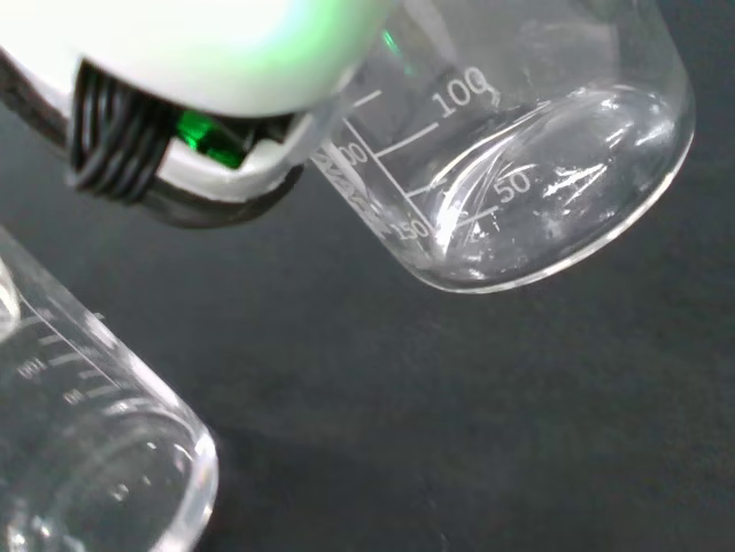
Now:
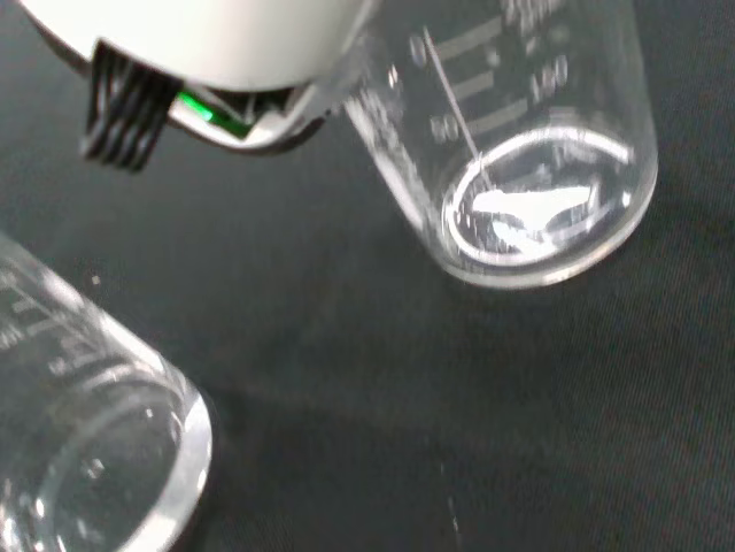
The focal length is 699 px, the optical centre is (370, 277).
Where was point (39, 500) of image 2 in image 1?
[48, 521]
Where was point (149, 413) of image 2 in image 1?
[152, 445]
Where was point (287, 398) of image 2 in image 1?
[288, 436]
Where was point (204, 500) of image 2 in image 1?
[209, 526]
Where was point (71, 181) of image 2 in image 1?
[78, 220]
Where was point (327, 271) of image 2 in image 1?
[327, 322]
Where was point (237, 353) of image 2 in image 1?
[240, 392]
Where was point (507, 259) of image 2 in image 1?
moved
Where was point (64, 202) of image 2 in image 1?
[71, 240]
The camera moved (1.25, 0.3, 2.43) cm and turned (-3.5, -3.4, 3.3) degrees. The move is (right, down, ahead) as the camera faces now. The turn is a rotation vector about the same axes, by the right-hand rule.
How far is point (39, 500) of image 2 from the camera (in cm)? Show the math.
In image 1: (48, 521)
Lens distortion: small
With the camera's turn undone = (48, 521) rotated by (3.5, 3.4, -3.3) degrees = (115, 485)
Parallax in x = 115 - 39 = 76 px
Pixels from centre = 115 - 370 = -255 px
Depth = (focal length * move right - pixels from centre * move ahead) / parallax = (699 * 1.25 - (-255) * 2.43) / 76 = (873.75 - (-619.65)) / 76 = 1493.4 / 76 = 19.7 cm
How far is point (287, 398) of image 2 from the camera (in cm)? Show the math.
In image 1: (288, 436)
Lens distortion: small
With the camera's turn undone = (288, 436) rotated by (3.5, 3.4, -3.3) degrees = (338, 394)
Parallax in x = 338 - 287 = 51 px
Pixels from centre = 338 - 370 = -32 px
Depth = (focal length * move right - pixels from centre * move ahead) / parallax = (699 * 1.25 - (-32) * 2.43) / 51 = (873.75 - (-77.76)) / 51 = 951.51 / 51 = 18.7 cm
